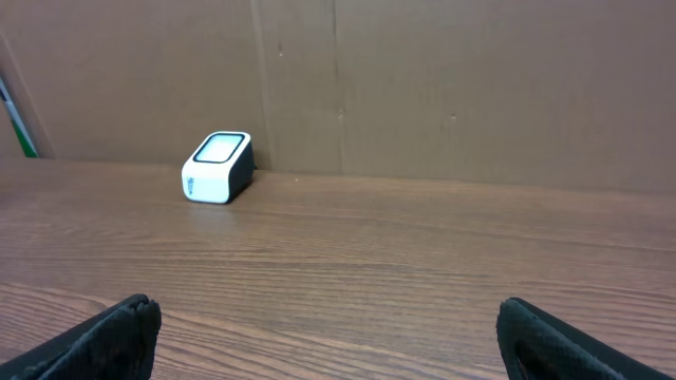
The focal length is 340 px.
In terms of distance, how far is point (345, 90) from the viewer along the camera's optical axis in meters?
0.593

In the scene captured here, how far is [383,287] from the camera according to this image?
14.64 inches

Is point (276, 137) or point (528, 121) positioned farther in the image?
point (276, 137)

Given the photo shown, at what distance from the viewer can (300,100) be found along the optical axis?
624 mm

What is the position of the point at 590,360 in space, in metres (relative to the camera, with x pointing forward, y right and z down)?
(0.065, 0.049, 0.033)

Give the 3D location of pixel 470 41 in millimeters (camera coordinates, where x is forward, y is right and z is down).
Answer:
(513, 204, -221)

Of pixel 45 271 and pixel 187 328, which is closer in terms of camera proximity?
pixel 187 328

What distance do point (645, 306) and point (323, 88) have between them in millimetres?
512

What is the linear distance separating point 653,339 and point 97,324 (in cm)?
41.2

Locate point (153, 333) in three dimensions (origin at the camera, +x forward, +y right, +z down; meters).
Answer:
(0.090, -0.048, 0.038)

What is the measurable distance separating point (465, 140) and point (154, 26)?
0.606 meters

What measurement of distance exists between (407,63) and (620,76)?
11.81 inches

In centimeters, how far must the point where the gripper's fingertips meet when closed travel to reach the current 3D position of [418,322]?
26.2

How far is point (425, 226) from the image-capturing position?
1.574 feet

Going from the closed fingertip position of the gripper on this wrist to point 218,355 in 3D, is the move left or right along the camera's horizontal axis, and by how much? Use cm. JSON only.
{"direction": "left", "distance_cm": 10.4}

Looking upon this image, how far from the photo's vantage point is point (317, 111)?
2.044 feet

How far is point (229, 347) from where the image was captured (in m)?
0.309

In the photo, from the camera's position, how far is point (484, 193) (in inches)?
21.96

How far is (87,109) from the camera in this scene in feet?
2.534

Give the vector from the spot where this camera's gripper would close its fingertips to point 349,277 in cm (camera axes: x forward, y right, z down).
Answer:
(29.4, 1.6, 6.6)

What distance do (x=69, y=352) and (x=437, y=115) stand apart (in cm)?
57.4

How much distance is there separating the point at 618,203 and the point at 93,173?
3.198ft

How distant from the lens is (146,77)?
69.3 cm

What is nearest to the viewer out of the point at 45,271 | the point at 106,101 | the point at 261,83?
the point at 45,271

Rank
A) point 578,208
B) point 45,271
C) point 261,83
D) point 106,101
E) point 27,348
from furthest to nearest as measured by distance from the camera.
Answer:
1. point 106,101
2. point 261,83
3. point 578,208
4. point 45,271
5. point 27,348

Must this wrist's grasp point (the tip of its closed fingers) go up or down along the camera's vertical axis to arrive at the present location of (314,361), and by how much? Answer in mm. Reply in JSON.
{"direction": "down", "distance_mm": 114}

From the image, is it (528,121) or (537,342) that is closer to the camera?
(537,342)
